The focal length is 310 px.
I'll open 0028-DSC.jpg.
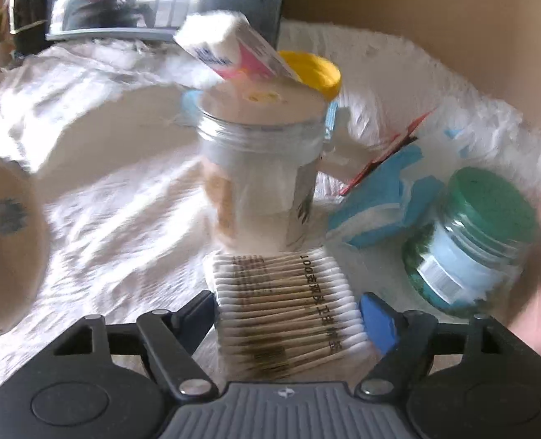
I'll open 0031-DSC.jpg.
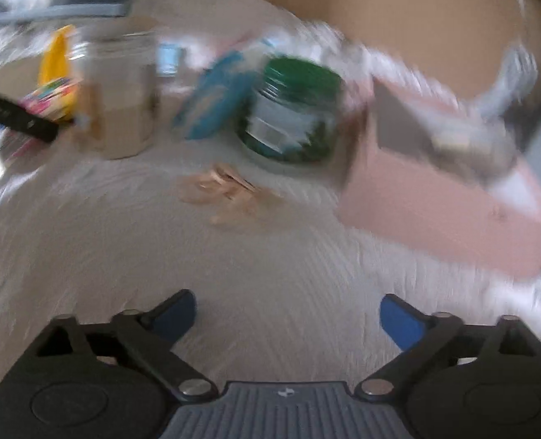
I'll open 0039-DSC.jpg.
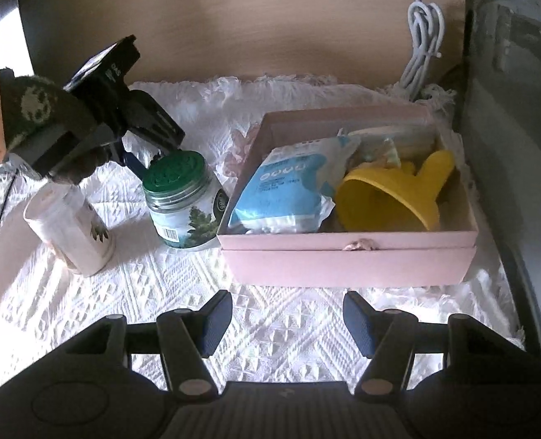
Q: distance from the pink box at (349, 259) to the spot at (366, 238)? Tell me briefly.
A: approx 2.3 cm
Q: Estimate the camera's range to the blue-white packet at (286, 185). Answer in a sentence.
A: That's 21.8 cm.
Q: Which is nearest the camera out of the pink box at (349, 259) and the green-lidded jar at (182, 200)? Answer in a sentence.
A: The pink box sits closer.
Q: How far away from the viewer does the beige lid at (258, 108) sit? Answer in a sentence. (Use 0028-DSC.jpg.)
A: It's 14.9 cm away.
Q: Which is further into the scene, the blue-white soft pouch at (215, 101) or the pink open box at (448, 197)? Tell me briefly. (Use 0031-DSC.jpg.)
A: The blue-white soft pouch, by depth.
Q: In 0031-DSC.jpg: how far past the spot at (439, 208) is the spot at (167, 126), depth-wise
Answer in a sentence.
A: The spot at (167, 126) sits 6.7 cm further back.
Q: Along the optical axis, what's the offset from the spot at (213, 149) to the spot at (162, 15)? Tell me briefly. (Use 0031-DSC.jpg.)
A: Approximately 6.7 cm.
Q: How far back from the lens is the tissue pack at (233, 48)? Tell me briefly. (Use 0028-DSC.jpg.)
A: About 15.3 cm.
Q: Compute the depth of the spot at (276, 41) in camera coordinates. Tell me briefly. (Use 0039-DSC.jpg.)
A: Depth: 36.3 cm.
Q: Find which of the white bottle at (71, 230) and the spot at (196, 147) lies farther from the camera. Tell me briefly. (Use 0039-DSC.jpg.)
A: The spot at (196, 147).
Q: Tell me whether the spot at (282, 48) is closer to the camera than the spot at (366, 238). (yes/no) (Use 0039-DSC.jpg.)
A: no
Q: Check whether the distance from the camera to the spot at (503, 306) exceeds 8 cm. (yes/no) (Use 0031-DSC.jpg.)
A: yes
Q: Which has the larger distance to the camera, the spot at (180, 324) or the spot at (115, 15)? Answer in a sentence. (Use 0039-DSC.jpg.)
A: The spot at (115, 15) is the farther one.
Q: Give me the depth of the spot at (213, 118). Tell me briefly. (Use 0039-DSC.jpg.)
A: 39.8 cm, roughly.
